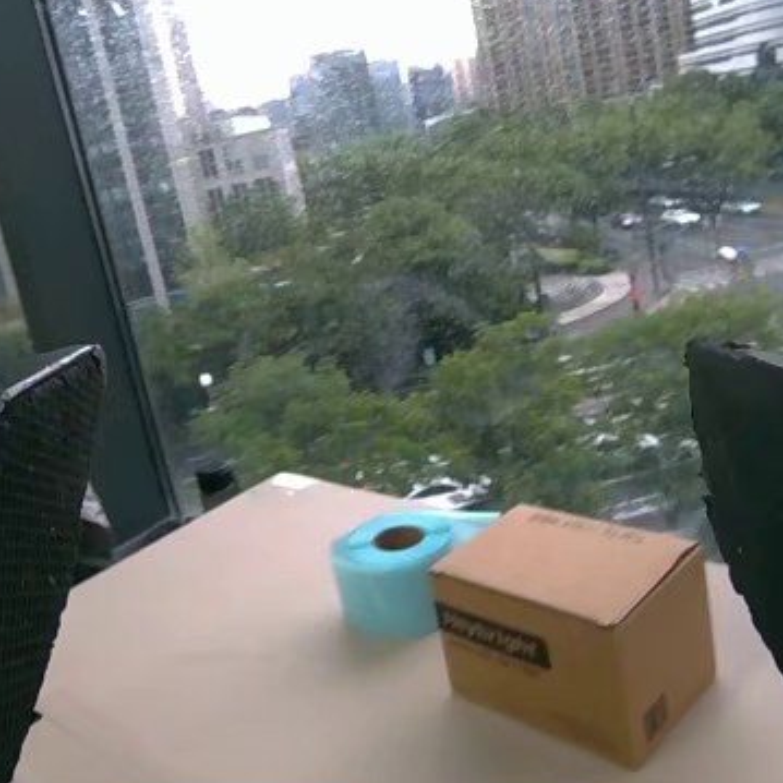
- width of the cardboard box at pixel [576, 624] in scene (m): 0.153
